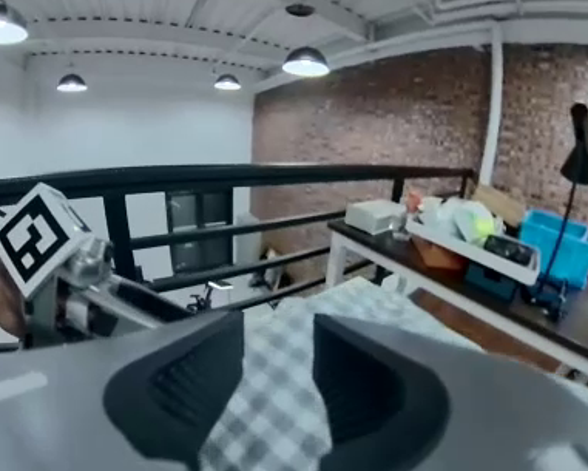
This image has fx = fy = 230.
**What's the depth of the point at (440, 247) in this frame? Answer in m.**
0.63 m.

**What's the depth of the point at (460, 40) in this frame? Answer in m.**
1.77 m.

**What's the depth of the point at (193, 116) in this frame? Answer in m.**
5.04 m.

**What's the depth of the point at (124, 138) in this frame? Answer in m.**
4.30 m.

**What's the depth of the point at (335, 173) in this frame? Answer in m.**
0.97 m.

**What's the depth of the point at (110, 99) in this frame? Answer in m.**
3.74 m.

**Depth to the point at (246, 244), please. Answer in m.**
6.97 m.

